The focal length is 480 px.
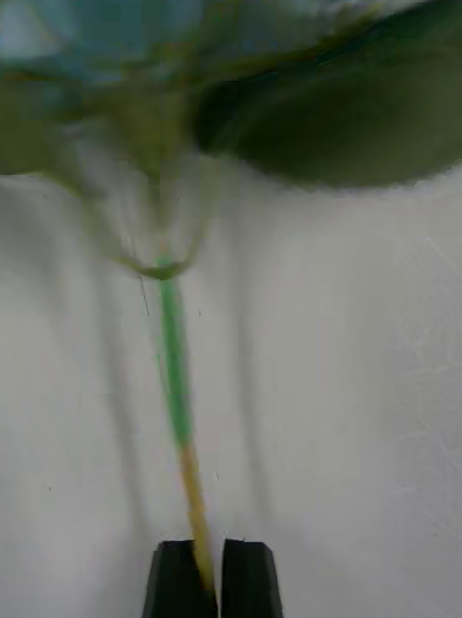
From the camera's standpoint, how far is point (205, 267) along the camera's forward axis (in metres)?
0.12

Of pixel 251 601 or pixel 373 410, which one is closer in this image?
pixel 251 601

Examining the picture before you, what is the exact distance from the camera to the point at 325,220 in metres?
0.13

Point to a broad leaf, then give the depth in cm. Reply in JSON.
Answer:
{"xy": [364, 120], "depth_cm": 11.9}

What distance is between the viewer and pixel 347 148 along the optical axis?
0.399ft

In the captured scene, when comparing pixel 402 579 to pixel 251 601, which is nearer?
pixel 251 601

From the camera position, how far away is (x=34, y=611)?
0.11 m

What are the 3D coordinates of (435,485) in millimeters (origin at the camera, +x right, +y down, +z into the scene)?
(52, 45, 123)

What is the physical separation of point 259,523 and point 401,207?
8.9cm

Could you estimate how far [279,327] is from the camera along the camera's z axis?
122 mm

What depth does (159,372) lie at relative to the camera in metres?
0.12

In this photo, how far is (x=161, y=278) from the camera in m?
0.12

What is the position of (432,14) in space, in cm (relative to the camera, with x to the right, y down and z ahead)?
(4.6, -6.8, 11.1)

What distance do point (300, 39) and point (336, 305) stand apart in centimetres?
6.4

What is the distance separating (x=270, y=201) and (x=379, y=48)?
1.67 inches

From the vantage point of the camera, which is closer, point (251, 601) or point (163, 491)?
point (251, 601)

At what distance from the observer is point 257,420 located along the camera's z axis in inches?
4.71

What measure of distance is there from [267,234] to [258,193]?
11 millimetres
